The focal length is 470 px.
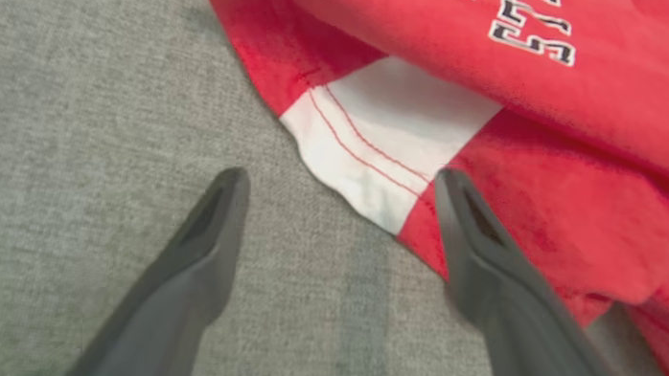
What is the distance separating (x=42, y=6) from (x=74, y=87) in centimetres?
2.0

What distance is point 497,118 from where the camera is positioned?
12.2 centimetres

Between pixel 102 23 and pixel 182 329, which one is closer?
pixel 182 329

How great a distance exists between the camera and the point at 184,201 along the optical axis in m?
0.100

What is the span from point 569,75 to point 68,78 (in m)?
0.113

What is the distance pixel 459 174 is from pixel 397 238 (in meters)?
0.027

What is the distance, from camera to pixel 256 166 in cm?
11.0

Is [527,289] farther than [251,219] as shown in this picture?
No

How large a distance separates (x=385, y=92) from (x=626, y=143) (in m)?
0.059

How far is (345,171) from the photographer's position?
0.117 meters

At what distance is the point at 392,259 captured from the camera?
120mm

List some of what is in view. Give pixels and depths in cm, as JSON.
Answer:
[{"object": "stitched white hem panel", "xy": [385, 144], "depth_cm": 12.0}]

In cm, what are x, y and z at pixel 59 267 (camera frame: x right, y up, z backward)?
(-5.1, -1.5, -8.7)

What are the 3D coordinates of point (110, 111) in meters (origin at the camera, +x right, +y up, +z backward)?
(-0.047, 0.016, -0.098)

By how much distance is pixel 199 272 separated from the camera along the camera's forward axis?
78 millimetres

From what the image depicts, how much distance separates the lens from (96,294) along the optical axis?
8.9cm

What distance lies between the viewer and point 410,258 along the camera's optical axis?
123 millimetres
